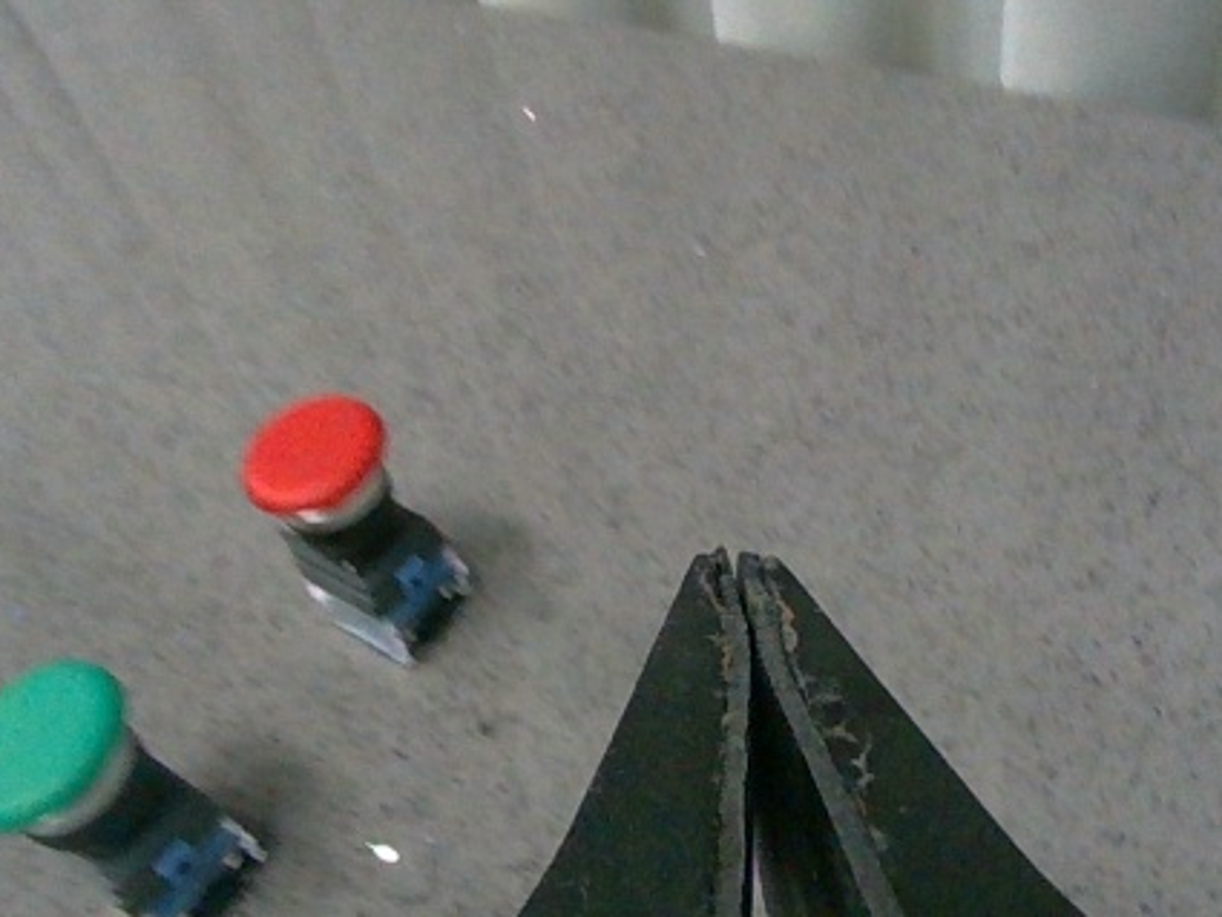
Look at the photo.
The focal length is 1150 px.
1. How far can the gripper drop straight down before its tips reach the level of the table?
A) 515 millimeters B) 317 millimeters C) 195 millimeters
C) 195 millimeters
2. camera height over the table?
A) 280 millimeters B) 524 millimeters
A) 280 millimeters
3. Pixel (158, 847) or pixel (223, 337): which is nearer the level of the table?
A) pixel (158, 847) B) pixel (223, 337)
B) pixel (223, 337)
